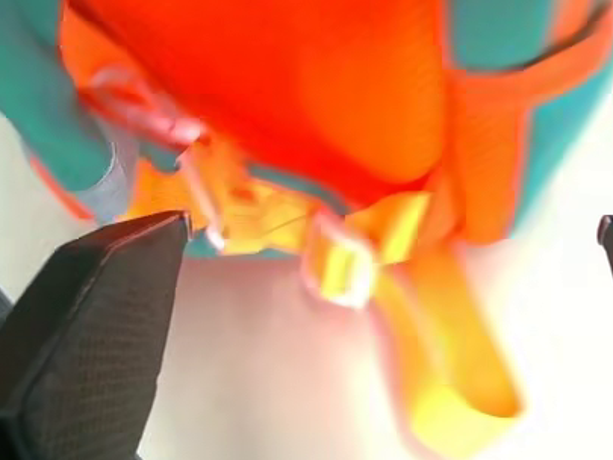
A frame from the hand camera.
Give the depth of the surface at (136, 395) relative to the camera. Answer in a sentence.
I'd say 0.084 meters.
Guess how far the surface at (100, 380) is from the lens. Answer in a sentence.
The camera is 0.072 meters from the surface at (100, 380).
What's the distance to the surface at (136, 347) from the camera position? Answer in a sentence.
Its depth is about 0.083 meters.
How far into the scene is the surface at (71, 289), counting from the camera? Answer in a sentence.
It's 0.069 meters away.
